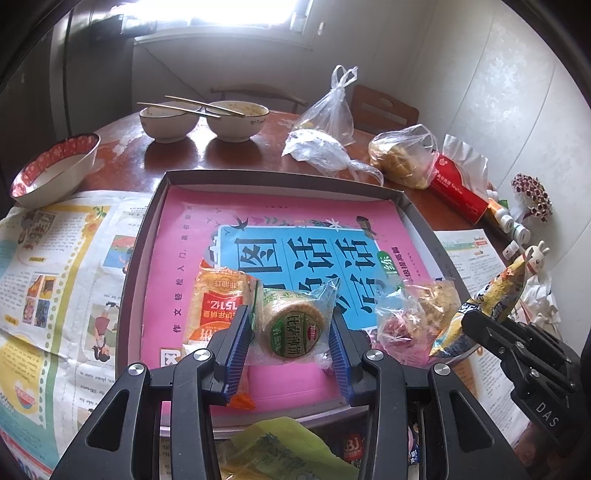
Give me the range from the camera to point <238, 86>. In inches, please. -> about 35.6 in
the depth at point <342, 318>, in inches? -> about 4.1 in
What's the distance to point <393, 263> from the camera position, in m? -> about 0.229 m
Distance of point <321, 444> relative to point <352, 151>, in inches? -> about 19.8 in
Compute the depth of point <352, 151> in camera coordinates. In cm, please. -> about 45.4 cm
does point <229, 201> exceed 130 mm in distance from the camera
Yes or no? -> yes
